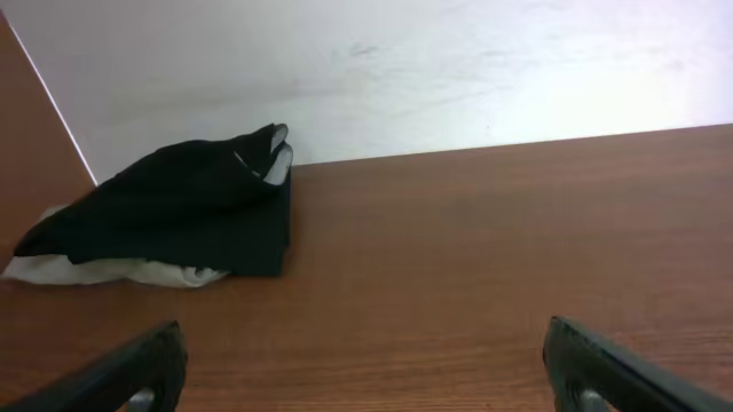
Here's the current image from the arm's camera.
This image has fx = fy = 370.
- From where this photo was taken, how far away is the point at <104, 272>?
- 0.430 meters
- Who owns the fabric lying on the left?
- The photo can't tell me that.
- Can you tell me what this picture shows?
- A crumpled dark cloth with a pale layer beneath it lies on a brown wood-grain surface against a light wall, with two dark gripper fingers at the bottom edge.
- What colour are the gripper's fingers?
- Black or very dark grey.
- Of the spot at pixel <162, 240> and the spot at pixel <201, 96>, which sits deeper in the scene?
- the spot at pixel <201, 96>
